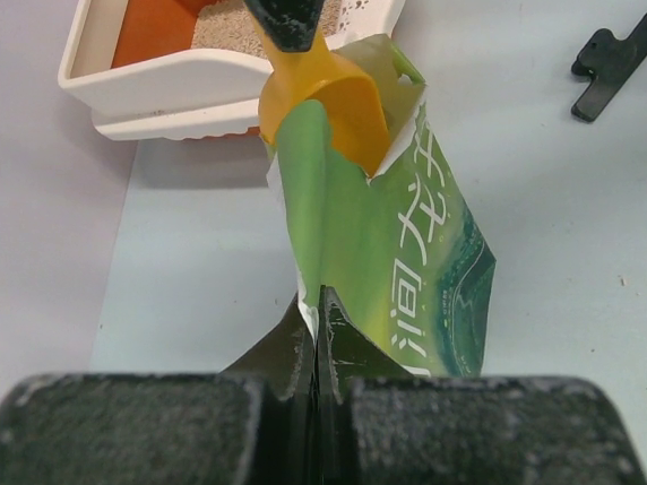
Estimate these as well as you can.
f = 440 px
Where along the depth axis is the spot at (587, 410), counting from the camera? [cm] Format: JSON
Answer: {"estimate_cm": 3.3}
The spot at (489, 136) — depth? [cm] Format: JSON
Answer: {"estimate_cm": 41.0}
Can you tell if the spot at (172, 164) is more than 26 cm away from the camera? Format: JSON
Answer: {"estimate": true}
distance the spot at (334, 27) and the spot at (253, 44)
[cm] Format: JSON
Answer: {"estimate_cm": 11.7}
